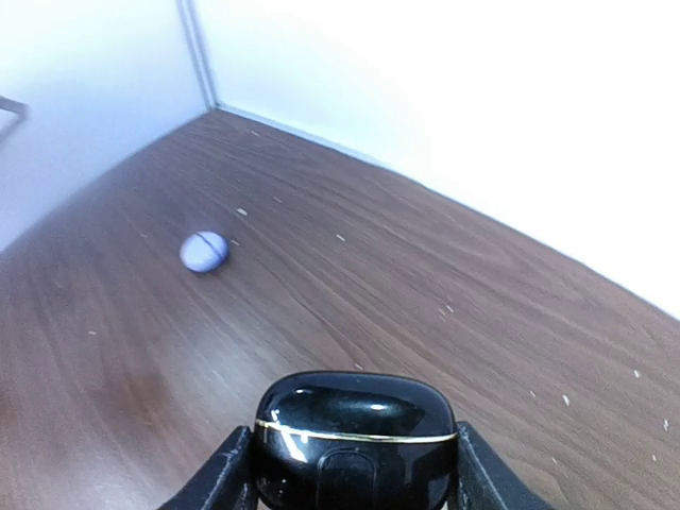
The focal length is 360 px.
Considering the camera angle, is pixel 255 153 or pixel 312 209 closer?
pixel 312 209

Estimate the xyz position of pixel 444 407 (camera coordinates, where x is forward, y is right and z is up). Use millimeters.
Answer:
(82, 25, -38)

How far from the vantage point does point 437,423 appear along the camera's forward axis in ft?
0.255

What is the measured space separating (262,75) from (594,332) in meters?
0.630

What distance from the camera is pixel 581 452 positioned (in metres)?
0.214

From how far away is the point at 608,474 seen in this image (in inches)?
7.69

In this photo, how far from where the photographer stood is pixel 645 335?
0.272m

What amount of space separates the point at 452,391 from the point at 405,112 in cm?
33.8

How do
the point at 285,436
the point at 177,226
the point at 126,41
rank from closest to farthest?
the point at 285,436, the point at 177,226, the point at 126,41

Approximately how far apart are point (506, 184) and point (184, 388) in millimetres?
407

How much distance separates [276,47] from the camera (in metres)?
0.514

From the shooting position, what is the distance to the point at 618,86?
0.237m

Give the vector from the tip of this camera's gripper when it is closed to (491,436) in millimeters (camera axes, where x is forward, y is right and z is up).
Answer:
(146, 111, -87)

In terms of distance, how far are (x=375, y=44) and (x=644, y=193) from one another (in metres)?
0.354

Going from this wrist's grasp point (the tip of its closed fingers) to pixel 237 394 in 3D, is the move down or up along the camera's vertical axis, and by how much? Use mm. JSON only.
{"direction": "down", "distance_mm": 66}

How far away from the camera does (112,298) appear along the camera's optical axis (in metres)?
0.363

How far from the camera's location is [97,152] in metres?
0.592

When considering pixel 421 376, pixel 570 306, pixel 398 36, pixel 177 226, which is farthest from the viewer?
pixel 177 226

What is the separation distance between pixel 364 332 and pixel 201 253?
0.195m

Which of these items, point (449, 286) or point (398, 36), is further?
point (398, 36)

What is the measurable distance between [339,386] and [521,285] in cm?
30.8

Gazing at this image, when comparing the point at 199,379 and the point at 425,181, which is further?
the point at 425,181

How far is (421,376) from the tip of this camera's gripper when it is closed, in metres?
0.204

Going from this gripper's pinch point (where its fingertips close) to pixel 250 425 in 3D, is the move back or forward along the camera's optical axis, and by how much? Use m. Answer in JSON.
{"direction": "forward", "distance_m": 0.170}

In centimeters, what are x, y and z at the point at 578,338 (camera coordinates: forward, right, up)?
(28.4, 22.0, -8.0)

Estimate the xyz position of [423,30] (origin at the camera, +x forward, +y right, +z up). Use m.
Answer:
(0.344, 0.087, 0.249)

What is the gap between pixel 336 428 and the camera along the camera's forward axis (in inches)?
3.01
